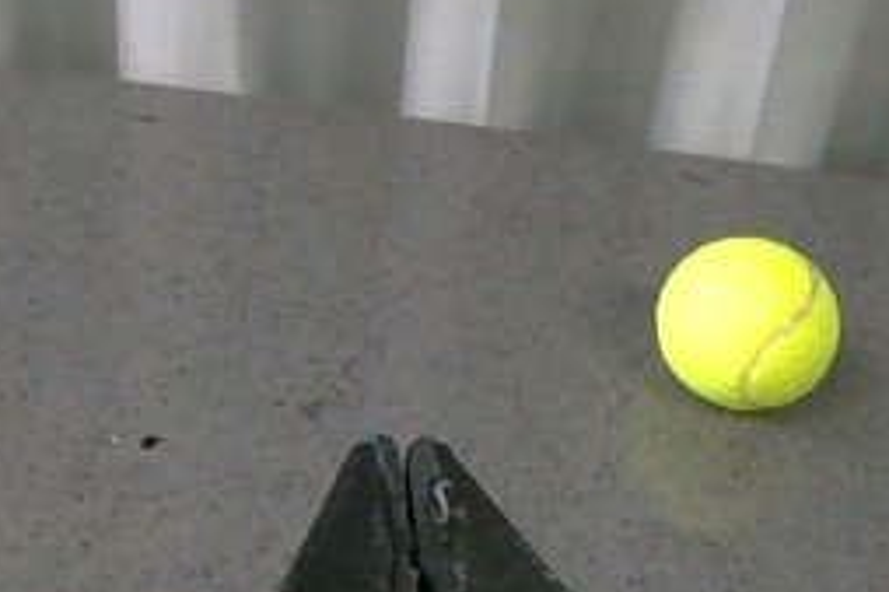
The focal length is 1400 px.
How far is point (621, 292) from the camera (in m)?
0.612
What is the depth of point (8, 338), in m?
0.572
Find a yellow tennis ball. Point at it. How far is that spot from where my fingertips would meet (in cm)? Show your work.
Where the fingertips would meet: at (373, 497), depth: about 10.2 cm
Yellow tennis ball: at (747, 306), depth: about 51.8 cm
Ahead = object depth - fingertip depth = 51.8 - 10.2 = 41.6 cm
Right of the fingertips: about 17.6 cm
Down from the fingertips: about 1.7 cm
Straight-line distance = sqrt(ahead^2 + right^2 + down^2) = sqrt(41.6^2 + 17.6^2 + 1.7^2) = 45.2 cm
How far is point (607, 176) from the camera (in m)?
0.702
